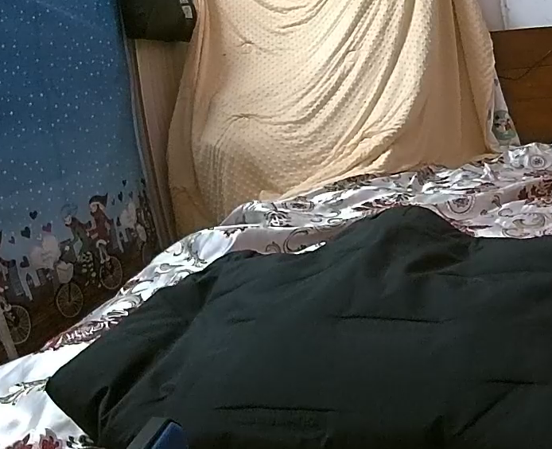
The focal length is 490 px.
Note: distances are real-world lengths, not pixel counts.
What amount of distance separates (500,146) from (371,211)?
965mm

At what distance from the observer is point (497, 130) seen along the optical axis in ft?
5.645

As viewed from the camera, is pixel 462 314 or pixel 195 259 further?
pixel 195 259

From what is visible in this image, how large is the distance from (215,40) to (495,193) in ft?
4.231

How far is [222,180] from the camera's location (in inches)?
65.38

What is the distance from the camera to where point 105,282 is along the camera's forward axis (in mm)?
1348

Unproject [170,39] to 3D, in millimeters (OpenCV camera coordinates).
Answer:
(-422, -695, 1749)

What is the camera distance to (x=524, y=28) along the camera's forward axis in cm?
170.0

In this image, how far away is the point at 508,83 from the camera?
1.702 m

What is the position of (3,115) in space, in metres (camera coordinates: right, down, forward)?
(-0.703, -0.286, 1.092)

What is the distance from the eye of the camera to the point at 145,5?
1.560 meters

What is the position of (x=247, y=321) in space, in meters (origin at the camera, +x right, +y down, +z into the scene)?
(-0.021, 0.068, 0.346)

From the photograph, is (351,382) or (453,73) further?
(453,73)

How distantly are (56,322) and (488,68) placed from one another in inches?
66.18

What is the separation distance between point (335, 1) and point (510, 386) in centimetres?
181.4

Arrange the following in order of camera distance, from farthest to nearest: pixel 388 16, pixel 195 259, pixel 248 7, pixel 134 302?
pixel 248 7 → pixel 388 16 → pixel 195 259 → pixel 134 302

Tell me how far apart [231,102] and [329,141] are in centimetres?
40.0

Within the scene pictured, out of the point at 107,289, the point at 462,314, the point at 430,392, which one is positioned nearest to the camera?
the point at 430,392

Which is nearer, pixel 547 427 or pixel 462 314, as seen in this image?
pixel 547 427

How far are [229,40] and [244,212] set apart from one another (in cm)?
102.3

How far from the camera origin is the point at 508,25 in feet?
5.688

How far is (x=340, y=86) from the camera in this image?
5.374ft

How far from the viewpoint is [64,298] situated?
3.964ft
